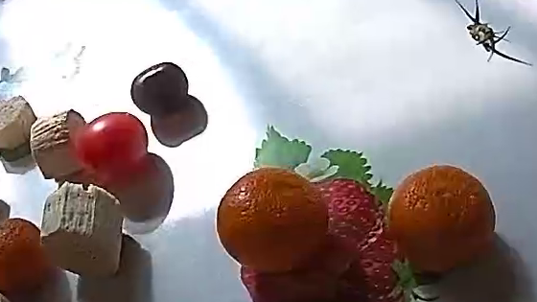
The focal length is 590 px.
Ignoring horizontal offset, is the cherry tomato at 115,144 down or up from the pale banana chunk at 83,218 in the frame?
up

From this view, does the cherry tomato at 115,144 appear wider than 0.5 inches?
yes

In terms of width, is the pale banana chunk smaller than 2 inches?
yes

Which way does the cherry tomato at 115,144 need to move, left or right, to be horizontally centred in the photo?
right

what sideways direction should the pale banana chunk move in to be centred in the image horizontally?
right

